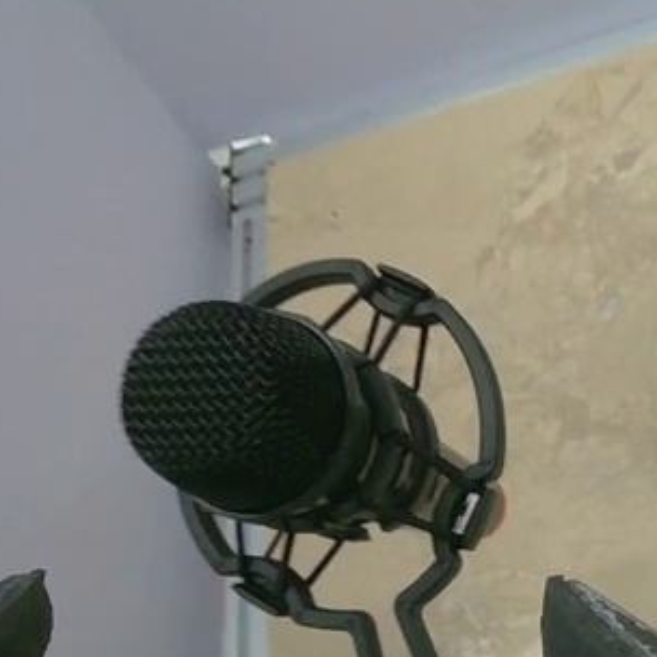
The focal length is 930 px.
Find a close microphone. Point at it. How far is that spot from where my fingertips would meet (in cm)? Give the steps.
Where the fingertips would meet: pixel (294, 586), depth: about 14.8 cm
Close microphone: pixel (275, 426), depth: about 19.3 cm
Ahead = object depth - fingertip depth = 19.3 - 14.8 = 4.5 cm
Right of the fingertips: about -0.6 cm
Down from the fingertips: about -2.6 cm
Total distance = sqrt(ahead^2 + right^2 + down^2) = sqrt(4.5^2 + (-0.6)^2 + (-2.6)^2) = 5.2 cm
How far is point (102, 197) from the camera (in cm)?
64.4
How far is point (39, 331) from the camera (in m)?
0.55
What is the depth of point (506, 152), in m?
0.67
